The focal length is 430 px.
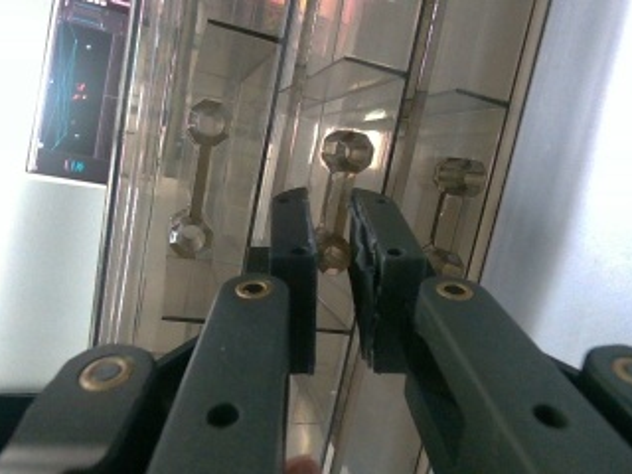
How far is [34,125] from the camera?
1196 millimetres

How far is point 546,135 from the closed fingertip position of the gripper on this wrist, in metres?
0.067

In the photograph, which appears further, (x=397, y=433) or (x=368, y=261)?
(x=397, y=433)

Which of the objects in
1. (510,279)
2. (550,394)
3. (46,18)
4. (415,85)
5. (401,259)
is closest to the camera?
(550,394)

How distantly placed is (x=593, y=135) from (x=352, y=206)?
0.063 m

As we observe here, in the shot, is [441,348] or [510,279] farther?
[510,279]

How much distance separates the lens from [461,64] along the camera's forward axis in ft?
0.351

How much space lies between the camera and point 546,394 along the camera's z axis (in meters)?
0.053

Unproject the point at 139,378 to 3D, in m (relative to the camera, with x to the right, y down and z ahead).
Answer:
(-0.024, 0.019, 0.057)

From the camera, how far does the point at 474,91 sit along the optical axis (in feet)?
0.366

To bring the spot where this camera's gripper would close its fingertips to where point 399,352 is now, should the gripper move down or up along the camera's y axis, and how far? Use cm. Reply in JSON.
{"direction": "down", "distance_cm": 2.7}

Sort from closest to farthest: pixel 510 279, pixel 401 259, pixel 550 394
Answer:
pixel 550 394 → pixel 401 259 → pixel 510 279

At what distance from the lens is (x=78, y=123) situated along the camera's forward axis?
4.089 feet

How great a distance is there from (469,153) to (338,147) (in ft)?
0.143

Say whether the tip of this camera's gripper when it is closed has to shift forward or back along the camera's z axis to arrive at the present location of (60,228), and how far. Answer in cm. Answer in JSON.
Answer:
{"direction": "forward", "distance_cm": 115.2}

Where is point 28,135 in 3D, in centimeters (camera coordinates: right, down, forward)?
(-82.3, -29.1, 119.4)

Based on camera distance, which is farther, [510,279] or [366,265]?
[510,279]

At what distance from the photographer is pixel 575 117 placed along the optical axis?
0.366 feet

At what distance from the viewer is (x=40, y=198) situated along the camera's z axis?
48.41 inches

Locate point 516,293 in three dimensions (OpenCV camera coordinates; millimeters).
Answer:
(56, 16, 121)

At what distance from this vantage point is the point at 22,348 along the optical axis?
49.11 inches

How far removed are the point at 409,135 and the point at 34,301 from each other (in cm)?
144.6

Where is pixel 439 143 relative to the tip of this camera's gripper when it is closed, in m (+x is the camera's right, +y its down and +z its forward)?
(0.030, -0.019, 0.001)

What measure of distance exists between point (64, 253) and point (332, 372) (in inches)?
54.79

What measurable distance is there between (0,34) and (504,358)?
4.789 ft

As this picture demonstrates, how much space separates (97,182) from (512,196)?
55.14 inches

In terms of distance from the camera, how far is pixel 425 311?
0.235 ft
